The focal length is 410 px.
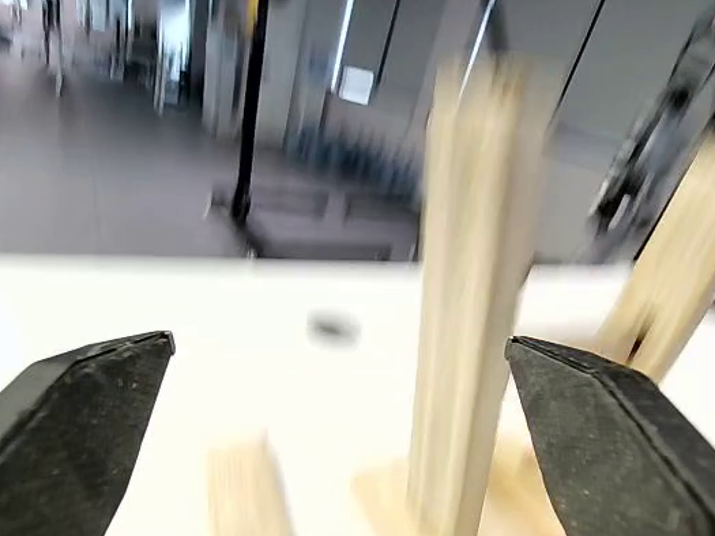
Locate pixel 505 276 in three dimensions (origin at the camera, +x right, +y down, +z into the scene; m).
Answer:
(0.051, 0.003, 0.143)

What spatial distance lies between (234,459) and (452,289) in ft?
0.48

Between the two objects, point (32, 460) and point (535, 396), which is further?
point (535, 396)

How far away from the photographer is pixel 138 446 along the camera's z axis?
7.9 cm

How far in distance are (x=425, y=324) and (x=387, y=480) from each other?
125mm

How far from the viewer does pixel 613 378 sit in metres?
0.07

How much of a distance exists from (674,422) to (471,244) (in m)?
0.09

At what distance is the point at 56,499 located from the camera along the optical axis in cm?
5.6

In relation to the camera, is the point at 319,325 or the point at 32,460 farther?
the point at 319,325

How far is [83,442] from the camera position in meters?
0.06

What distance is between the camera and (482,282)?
0.14 m

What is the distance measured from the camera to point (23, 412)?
0.06 meters

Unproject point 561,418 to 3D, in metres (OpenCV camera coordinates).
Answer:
(0.037, 0.028, 0.074)

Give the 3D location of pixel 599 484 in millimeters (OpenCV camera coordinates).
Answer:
(38, 34, 62)

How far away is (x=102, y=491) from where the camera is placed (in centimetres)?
6.6

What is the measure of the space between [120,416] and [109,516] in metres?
0.02

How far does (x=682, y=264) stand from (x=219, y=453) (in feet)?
0.85

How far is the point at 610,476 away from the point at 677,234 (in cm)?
21.2

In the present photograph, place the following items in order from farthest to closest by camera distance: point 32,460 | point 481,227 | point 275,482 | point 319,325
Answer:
point 319,325
point 275,482
point 481,227
point 32,460

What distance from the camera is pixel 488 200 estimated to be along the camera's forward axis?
0.13m

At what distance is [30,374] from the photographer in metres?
0.06

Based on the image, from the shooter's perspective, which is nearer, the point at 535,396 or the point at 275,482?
the point at 535,396

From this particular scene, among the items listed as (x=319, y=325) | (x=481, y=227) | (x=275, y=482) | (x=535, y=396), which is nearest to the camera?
(x=535, y=396)
